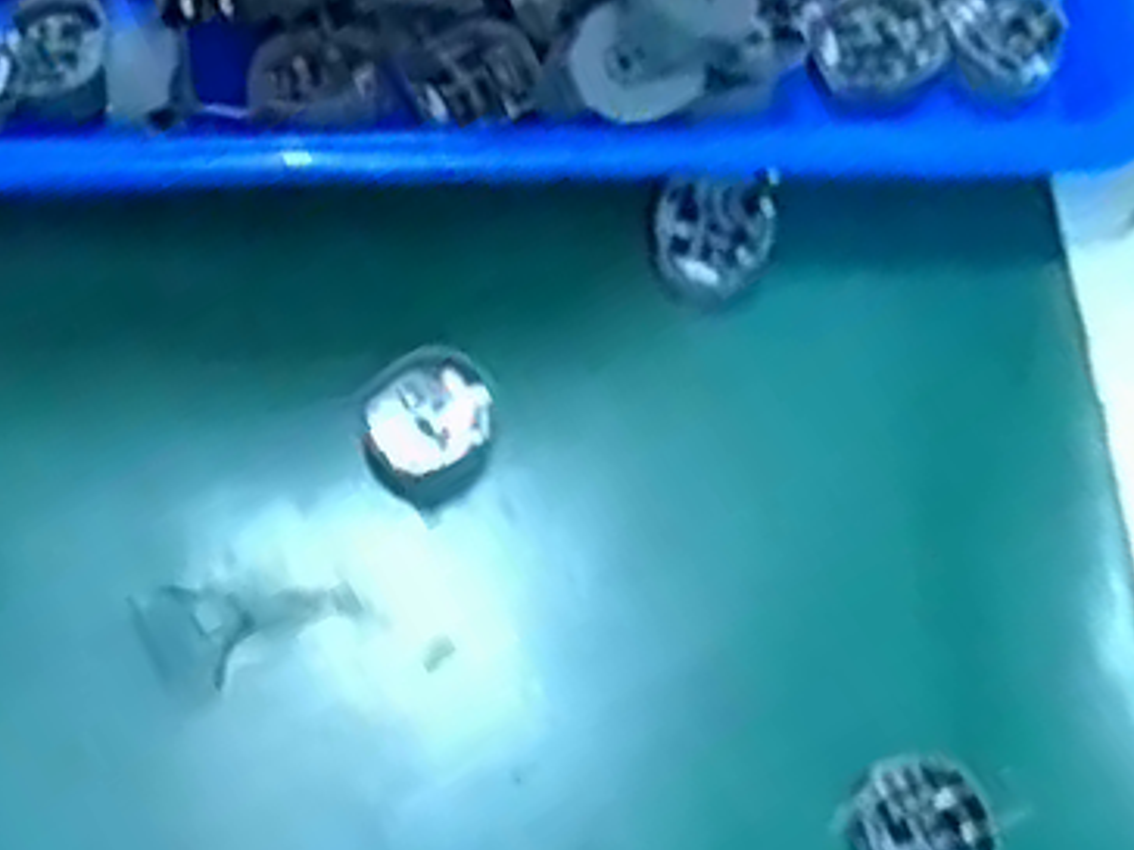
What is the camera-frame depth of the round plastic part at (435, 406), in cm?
39.5
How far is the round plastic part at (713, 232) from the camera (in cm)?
39.3
